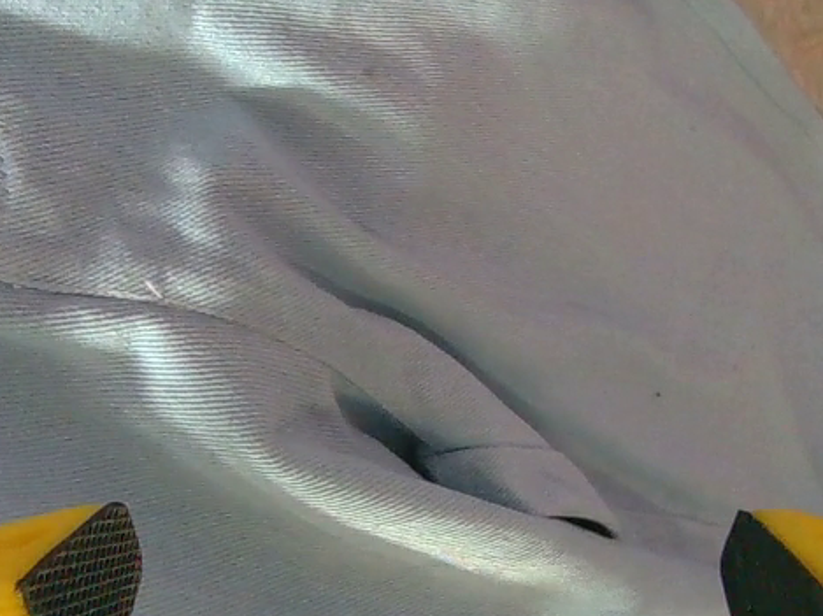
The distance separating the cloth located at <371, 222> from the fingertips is 6 inches.
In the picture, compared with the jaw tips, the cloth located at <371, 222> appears higher.
